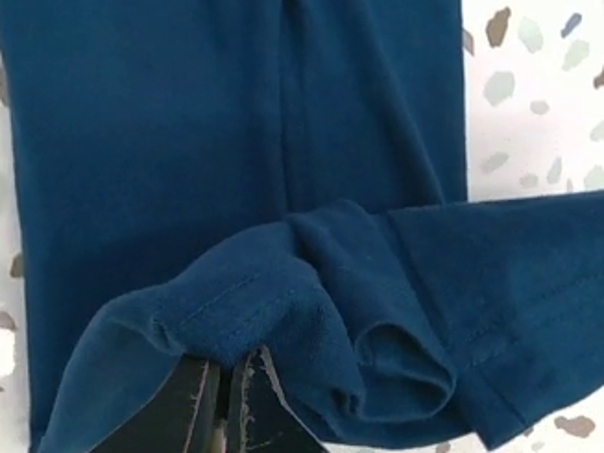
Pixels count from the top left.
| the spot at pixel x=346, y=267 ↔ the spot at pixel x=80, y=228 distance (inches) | 5.0 |
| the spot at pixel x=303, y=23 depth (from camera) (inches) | 10.9 |
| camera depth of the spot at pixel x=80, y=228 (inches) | 10.0 |
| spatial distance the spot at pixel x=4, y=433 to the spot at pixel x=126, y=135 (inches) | 4.7 |
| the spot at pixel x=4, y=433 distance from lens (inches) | 10.2 |
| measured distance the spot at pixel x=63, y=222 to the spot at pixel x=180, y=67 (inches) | 2.7 |
